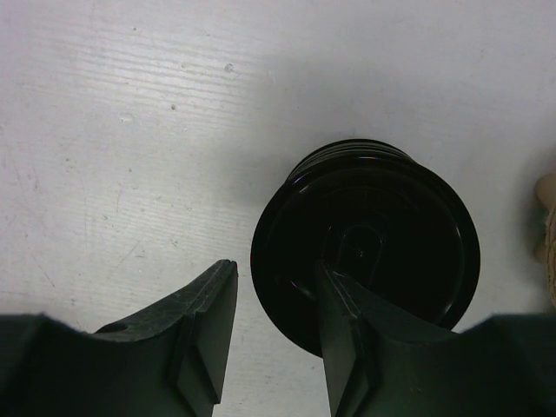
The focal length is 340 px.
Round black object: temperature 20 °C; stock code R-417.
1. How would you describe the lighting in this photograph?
Dim and uneven
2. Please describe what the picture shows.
A two-fingered black gripper is positioned over a round, glossy black object on a scuffed, light-coloured surface, with part of a tan object at the right edge.
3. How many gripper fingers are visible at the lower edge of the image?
Two gripper fingers are visible.
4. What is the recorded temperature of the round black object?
The recorded temperature of the round black object is 20 °C.
5. Give an estimate of the distance between the surface at (56, 191) and the spot at (382, 218). Report lengths in inches.
Approx. 7.5 inches.
